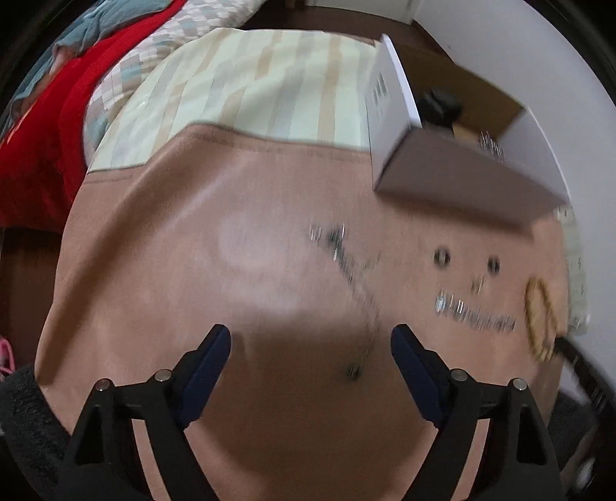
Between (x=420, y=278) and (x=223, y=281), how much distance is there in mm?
124

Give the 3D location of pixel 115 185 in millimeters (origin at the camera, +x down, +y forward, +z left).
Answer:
(-62, 138, 160)

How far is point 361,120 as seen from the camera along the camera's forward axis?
0.168 meters

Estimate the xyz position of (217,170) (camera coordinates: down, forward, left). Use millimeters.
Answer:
(-61, 143, 63)

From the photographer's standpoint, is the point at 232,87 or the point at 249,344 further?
the point at 232,87

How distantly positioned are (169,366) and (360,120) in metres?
0.229

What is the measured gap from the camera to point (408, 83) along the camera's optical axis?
0.314 feet

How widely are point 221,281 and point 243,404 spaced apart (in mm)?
76

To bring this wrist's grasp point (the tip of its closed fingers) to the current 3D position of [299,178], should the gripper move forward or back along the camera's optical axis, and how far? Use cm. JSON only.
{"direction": "forward", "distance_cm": 2.0}

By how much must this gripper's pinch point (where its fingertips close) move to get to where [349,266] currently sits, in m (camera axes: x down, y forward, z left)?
(-0.032, 0.010, -0.024)

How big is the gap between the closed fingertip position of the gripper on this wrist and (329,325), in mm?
12

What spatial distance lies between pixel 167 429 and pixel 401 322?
13.3cm

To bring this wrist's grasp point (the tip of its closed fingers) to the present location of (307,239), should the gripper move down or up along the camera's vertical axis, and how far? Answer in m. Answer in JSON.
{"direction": "up", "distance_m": 0.048}

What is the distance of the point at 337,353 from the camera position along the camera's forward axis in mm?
129

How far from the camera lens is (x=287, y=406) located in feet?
0.395

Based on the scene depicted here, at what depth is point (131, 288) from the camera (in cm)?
12.5

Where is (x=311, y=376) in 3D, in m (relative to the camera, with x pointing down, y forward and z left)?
(0.066, 0.125, -0.001)

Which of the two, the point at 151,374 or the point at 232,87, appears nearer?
the point at 151,374

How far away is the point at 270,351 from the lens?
12.7 centimetres

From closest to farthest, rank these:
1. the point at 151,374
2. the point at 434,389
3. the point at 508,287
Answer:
the point at 434,389, the point at 151,374, the point at 508,287

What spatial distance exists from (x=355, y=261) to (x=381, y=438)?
0.393 feet

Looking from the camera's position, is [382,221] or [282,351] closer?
[282,351]

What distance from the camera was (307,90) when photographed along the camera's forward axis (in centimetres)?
16.4

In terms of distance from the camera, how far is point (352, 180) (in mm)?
154

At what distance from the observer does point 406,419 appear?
0.397 ft

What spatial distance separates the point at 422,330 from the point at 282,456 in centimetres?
12.3

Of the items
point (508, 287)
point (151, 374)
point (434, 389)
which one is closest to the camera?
point (434, 389)
